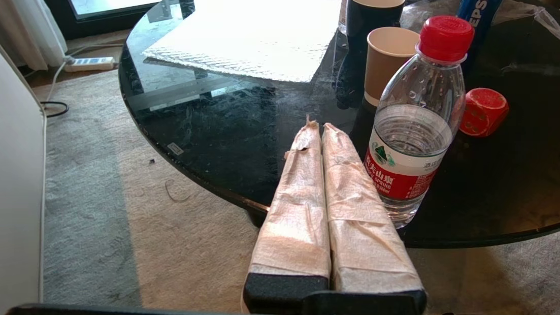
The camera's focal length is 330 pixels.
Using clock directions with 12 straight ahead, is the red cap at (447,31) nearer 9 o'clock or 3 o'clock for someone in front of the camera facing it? 9 o'clock
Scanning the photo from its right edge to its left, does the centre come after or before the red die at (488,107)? after
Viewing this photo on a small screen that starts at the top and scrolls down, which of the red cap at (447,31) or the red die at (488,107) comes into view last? the red die
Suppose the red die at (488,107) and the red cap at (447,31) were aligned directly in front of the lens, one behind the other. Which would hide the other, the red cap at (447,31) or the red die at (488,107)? the red cap
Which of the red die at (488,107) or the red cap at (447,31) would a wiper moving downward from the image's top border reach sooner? the red cap
